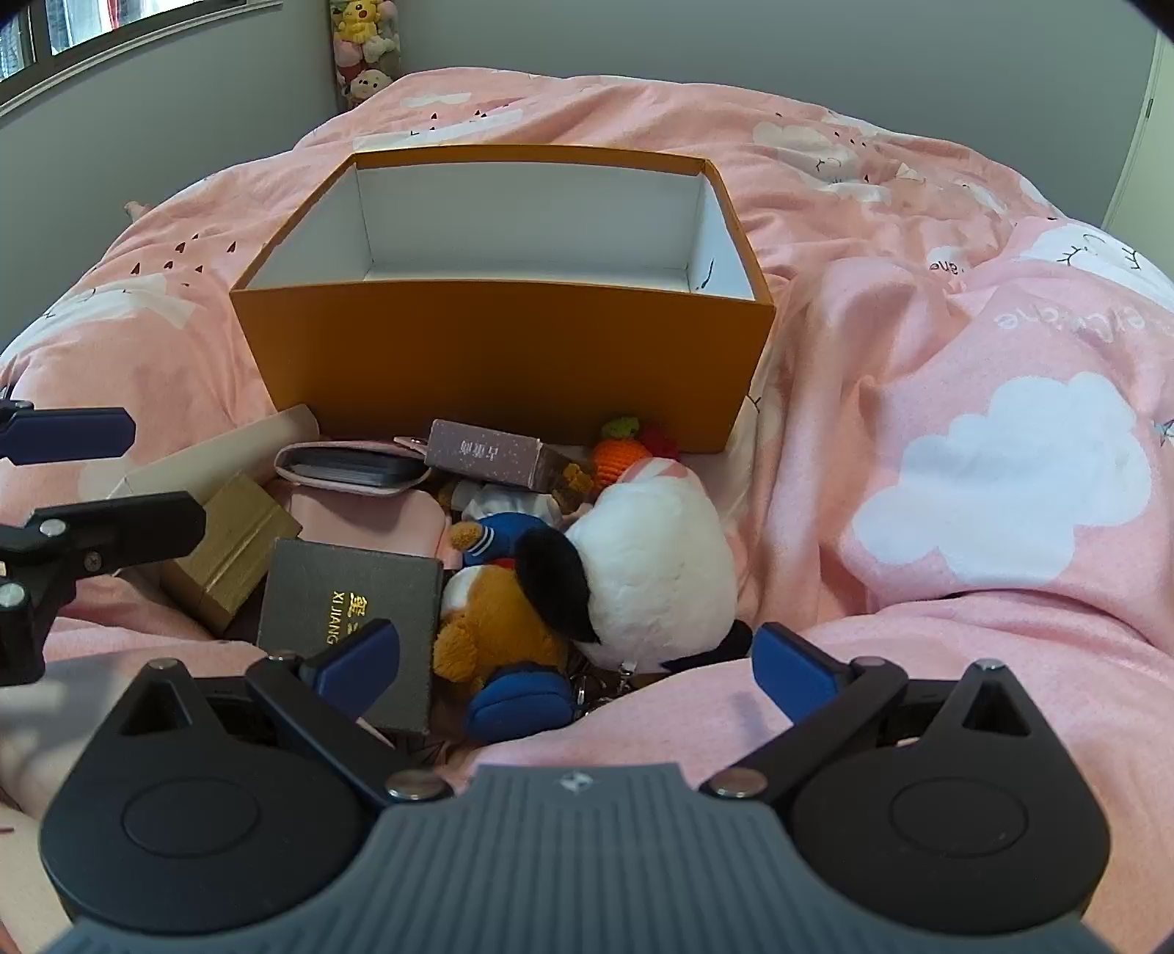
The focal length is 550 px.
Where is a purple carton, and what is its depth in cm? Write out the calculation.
Position in the image: (483, 450)
Edge pixels: (426, 443), (563, 471)
Size in the image = √((563 − 426)² + (471 − 443)²) = 140 px
Real size ≈ 6.9 cm
Depth = focal length × real size ÷ size in the image = 550 × 6.9 ÷ 140 = 27.1 cm
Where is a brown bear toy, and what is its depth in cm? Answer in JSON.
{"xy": [498, 623], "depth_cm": 21.5}
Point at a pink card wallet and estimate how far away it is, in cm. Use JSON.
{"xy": [351, 470], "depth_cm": 25.2}
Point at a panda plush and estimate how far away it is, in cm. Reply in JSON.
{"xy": [654, 564], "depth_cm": 21.2}
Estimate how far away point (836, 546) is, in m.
0.251
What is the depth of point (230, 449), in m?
0.240
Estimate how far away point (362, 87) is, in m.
1.558
